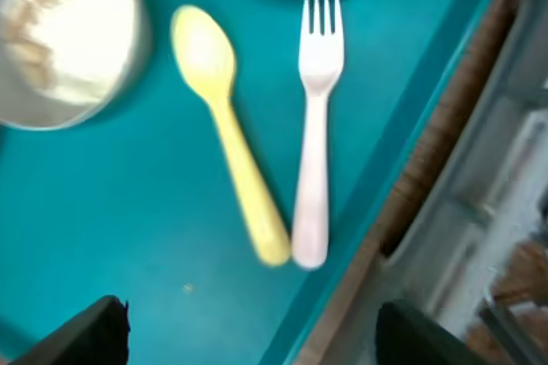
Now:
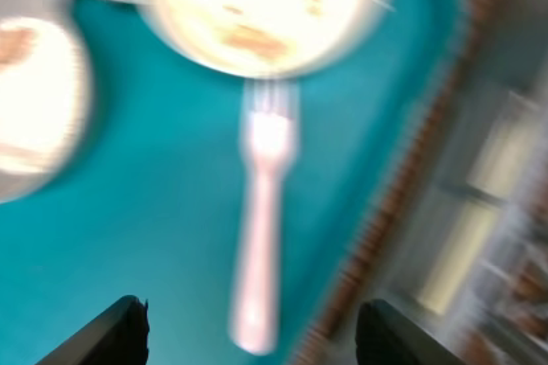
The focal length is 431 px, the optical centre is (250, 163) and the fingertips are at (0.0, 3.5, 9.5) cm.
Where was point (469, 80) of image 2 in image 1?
out of view
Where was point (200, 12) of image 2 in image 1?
out of view
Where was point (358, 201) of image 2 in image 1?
[411, 122]
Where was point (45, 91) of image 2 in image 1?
[99, 22]
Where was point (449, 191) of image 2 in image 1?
[511, 104]
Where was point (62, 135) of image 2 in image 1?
[117, 64]
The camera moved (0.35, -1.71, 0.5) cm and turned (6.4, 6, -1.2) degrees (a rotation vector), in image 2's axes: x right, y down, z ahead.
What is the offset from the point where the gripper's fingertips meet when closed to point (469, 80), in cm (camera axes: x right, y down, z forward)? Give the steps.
Same point in image 1: out of view, so can't triangulate
Depth by eye ≈ 21.5 cm
Right of the camera = (x - centre x) * depth / focal length = (469 - 250) * 21.5 / 431 = 10.9 cm
Down from the camera = (y - centre y) * depth / focal length = (80 - 163) * 21.5 / 431 = -4.1 cm
From the fingertips = (right, down, depth) - fingertips = (10.9, -4.1, 21.5) - (0.0, 3.5, 9.5) = (10.9, -7.6, 12.0) cm
Between the fingers? no
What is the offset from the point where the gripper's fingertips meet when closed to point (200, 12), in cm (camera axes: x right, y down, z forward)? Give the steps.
Same point in image 1: out of view, so can't triangulate
Depth by eye ≈ 23.2 cm
Right of the camera = (x - centre x) * depth / focal length = (200 - 250) * 23.2 / 431 = -2.7 cm
Down from the camera = (y - centre y) * depth / focal length = (12 - 163) * 23.2 / 431 = -8.1 cm
From the fingertips = (right, down, depth) - fingertips = (-2.7, -8.1, 23.2) - (0.0, 3.5, 9.5) = (-2.7, -11.6, 13.7) cm
Between the fingers? no
